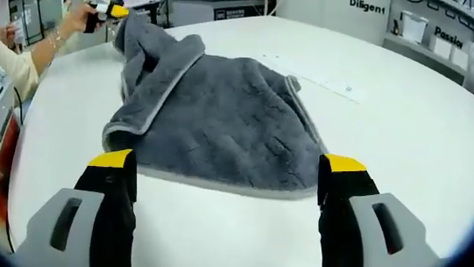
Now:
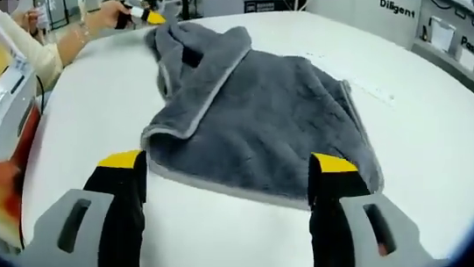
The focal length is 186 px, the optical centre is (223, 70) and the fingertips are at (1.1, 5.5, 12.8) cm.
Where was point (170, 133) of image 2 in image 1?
[127, 130]
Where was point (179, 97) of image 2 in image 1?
[136, 97]
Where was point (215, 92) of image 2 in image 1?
[168, 92]
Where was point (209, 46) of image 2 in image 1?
[166, 51]
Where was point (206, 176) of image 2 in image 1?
[156, 167]
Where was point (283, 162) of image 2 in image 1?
[223, 151]
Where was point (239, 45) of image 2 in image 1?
[193, 50]
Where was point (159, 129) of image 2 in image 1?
[117, 127]
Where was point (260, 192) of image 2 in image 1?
[201, 179]
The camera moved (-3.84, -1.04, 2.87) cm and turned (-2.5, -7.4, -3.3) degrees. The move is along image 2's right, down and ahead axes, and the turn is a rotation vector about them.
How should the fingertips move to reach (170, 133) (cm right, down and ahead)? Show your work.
Same point in image 1: (127, 130)
Lens distortion: too large to triangulate
Estimated depth ~ 18.1 cm
Right of the camera ~ -5.5 cm
Down from the camera ~ 6.5 cm
From the fingertips = (right, down, depth) - fingertips = (-5.5, 6.5, 18.1) - (1.1, 5.5, 12.8) = (-6.6, 1.0, 5.3) cm
Between the fingers? no
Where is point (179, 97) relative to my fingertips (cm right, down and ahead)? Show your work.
Same point in image 1: (136, 97)
Lens distortion: too large to triangulate
Estimated depth ~ 22.7 cm
Right of the camera ~ -5.5 cm
Down from the camera ~ 3.4 cm
From the fingertips = (right, down, depth) - fingertips = (-5.5, 3.4, 22.7) - (1.1, 5.5, 12.8) = (-6.6, -2.1, 9.9) cm
Between the fingers? no
